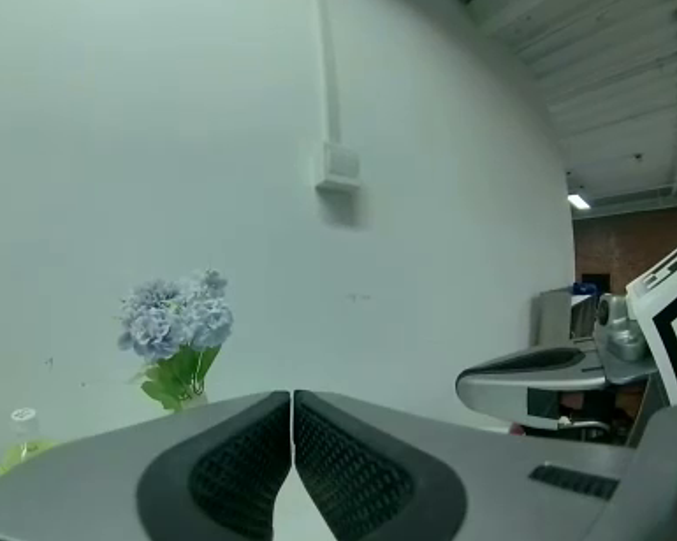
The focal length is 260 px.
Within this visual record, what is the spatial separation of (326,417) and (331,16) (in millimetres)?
914

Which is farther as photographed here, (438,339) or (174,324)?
(438,339)

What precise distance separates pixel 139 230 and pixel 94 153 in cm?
16.4

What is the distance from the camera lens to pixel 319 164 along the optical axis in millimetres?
513

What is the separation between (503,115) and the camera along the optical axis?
1.079m

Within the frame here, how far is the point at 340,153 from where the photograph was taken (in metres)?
0.513

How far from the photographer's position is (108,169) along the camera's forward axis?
0.321 meters

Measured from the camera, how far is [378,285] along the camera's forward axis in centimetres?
61.8

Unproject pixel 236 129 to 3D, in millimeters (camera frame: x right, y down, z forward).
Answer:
(-188, -274, 443)

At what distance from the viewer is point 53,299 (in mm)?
274

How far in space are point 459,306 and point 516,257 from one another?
454 mm

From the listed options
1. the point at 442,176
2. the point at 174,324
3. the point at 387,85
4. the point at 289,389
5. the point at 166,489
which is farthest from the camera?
the point at 442,176

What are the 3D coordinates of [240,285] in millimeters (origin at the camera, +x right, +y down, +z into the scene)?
(-173, 27, 446)

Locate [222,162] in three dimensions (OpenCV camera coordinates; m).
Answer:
(-0.206, -0.199, 0.430)

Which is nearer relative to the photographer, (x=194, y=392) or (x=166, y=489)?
(x=166, y=489)

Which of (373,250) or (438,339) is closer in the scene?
(373,250)

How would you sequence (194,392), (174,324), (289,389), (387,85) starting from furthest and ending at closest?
(387,85), (289,389), (194,392), (174,324)

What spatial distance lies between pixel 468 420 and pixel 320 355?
2.198 ft

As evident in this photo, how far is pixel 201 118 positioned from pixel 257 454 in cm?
52.8

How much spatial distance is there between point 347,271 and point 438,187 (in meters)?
0.409

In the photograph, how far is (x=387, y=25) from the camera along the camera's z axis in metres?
0.701

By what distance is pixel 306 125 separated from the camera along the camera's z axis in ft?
1.727

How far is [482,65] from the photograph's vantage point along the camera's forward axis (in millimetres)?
1037
